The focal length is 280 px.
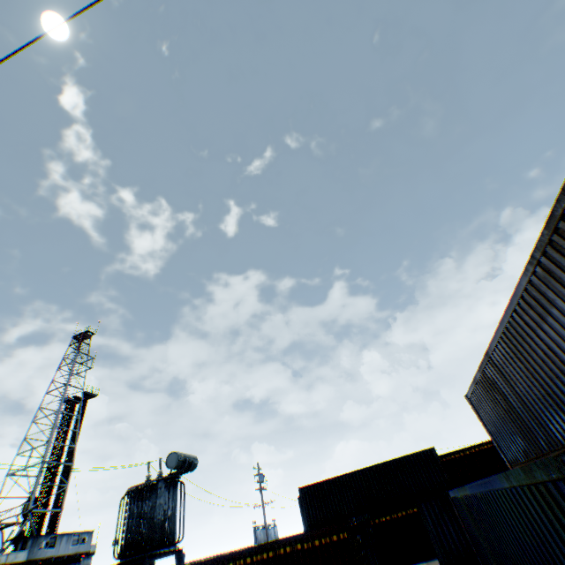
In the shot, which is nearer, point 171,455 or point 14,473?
point 171,455

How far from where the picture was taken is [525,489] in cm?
359

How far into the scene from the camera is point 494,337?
26.6 ft

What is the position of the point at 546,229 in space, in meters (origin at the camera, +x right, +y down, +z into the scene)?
(4.57, -0.93, 4.89)

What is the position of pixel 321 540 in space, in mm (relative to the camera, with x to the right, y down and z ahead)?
(1826, 12004, 13133)

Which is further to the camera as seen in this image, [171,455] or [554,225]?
[171,455]

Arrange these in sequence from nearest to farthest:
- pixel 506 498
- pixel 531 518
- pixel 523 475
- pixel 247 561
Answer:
pixel 523 475
pixel 531 518
pixel 506 498
pixel 247 561

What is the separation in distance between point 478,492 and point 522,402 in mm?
3434

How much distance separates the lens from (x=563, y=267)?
4.91m

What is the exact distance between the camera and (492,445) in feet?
92.3

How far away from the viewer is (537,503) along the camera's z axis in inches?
135

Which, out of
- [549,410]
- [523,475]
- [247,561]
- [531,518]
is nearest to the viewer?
[523,475]

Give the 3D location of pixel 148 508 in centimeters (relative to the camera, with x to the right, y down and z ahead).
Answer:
(-655, 1104, 1383)

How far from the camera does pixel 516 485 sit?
379 cm

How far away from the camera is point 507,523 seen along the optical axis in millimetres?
5004

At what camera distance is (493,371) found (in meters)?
9.04

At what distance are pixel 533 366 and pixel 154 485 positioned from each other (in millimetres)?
16818

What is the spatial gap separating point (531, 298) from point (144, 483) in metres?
18.0

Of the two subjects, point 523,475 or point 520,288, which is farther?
point 520,288

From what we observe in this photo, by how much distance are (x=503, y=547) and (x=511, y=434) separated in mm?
4893

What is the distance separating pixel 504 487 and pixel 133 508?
52.4 ft

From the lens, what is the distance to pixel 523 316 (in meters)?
6.46

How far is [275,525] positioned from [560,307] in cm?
8101
